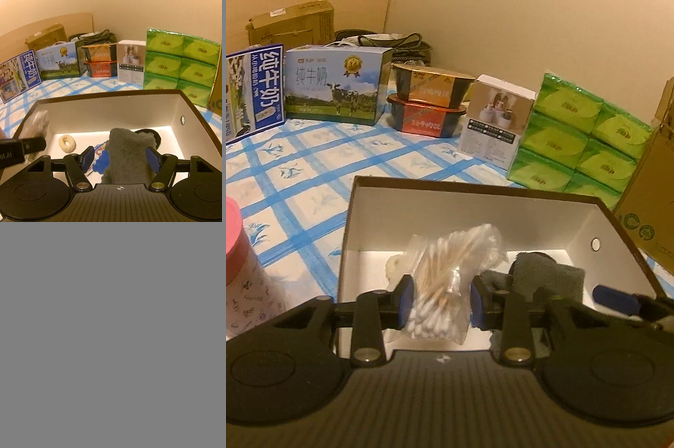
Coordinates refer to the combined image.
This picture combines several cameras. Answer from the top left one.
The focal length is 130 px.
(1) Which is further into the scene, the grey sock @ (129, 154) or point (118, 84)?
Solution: point (118, 84)
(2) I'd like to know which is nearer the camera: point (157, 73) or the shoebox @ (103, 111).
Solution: the shoebox @ (103, 111)
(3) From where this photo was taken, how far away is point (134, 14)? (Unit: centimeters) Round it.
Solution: 95 centimeters
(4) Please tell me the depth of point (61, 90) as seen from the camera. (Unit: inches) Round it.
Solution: 22 inches
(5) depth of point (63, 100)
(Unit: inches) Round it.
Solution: 11 inches
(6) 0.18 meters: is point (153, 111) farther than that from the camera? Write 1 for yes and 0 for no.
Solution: 1
